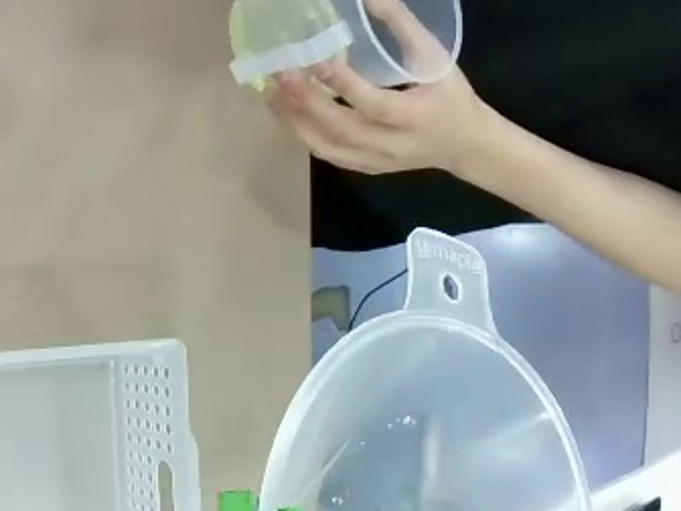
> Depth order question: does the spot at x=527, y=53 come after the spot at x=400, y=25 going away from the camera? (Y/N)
Y
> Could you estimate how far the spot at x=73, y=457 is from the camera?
17.9 in
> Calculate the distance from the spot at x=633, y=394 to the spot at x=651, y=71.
117.2 in
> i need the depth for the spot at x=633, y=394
125.0 in
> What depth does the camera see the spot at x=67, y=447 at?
17.8 in
